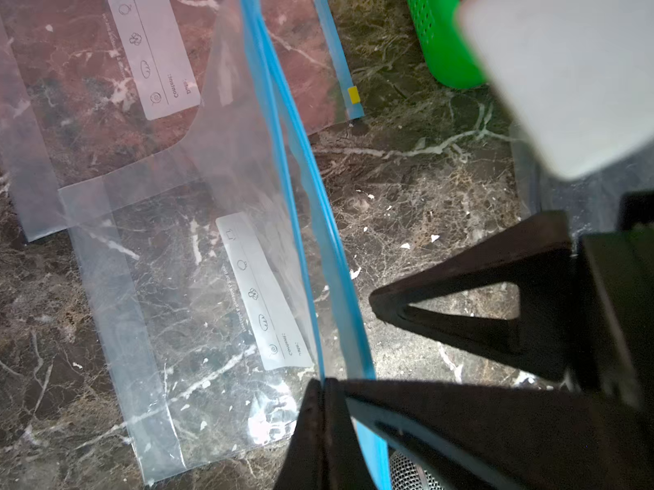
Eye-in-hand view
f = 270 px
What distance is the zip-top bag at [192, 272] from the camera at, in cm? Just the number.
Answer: 25.4
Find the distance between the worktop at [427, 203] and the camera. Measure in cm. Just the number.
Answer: 26.1
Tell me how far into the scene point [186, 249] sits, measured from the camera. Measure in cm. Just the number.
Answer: 25.3
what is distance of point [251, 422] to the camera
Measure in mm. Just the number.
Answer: 261
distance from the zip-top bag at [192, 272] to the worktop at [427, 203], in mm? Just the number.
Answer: 228
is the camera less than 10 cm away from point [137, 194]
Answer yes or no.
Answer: no
